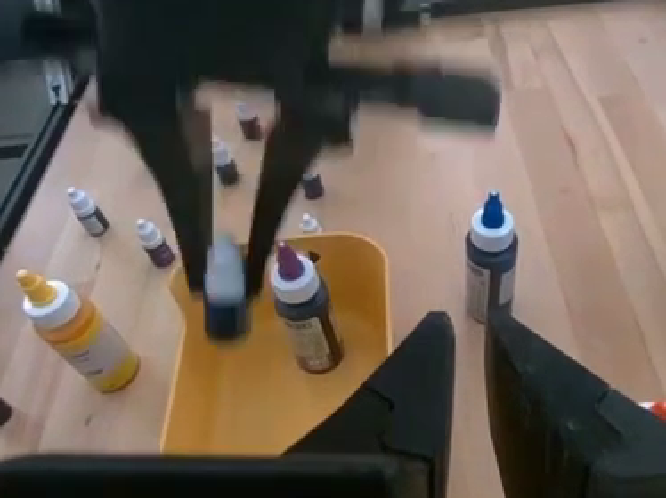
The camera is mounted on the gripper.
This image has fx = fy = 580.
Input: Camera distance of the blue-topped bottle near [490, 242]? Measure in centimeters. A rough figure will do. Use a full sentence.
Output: Seen from the camera, the blue-topped bottle near [490, 242] lies at a depth of 37 cm.
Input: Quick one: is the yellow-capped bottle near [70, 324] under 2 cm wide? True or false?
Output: false
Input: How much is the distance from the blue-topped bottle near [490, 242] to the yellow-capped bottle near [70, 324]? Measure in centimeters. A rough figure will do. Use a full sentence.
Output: The estimated distance from the yellow-capped bottle near [70, 324] to the blue-topped bottle near [490, 242] is 27 cm.
